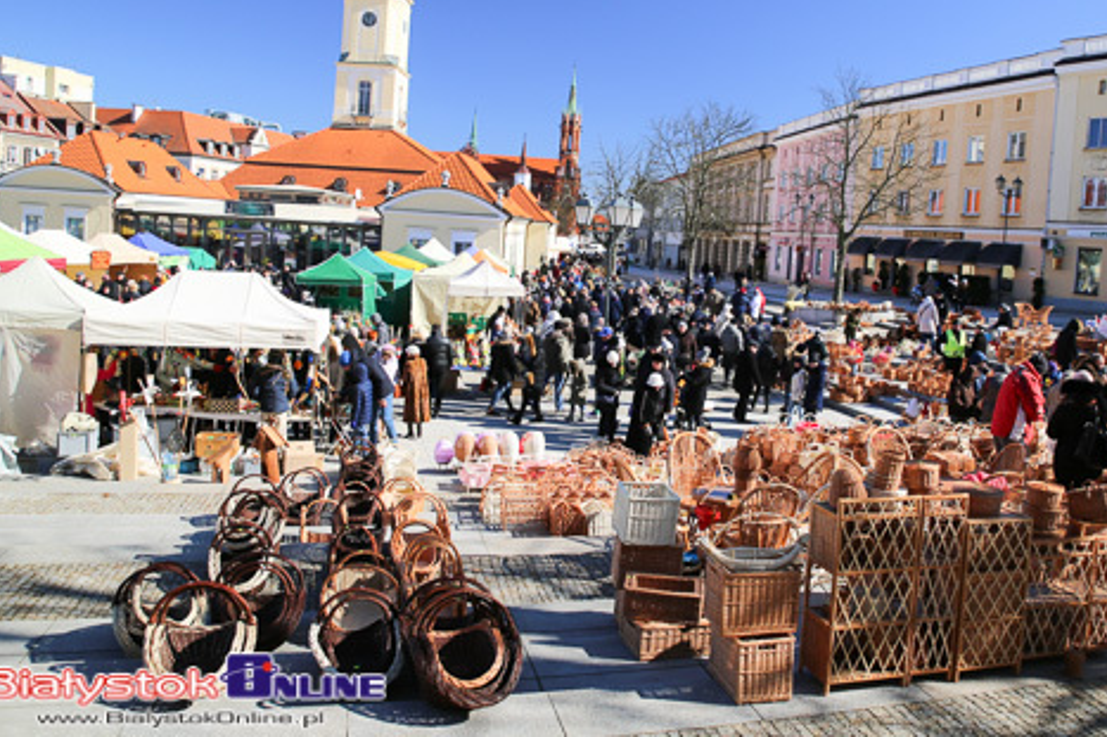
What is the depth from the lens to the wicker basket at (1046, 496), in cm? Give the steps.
Opposite edges: (1026, 494), (1065, 494)
Physical size parallel to the image plane ~ 27.8 cm
Apparent size = 1065 - 1026 = 39 px
Focal length ~ 890 px
Distance = focal length * physical size / apparent size = 890 * 27.8 / 39 = 634.4 cm
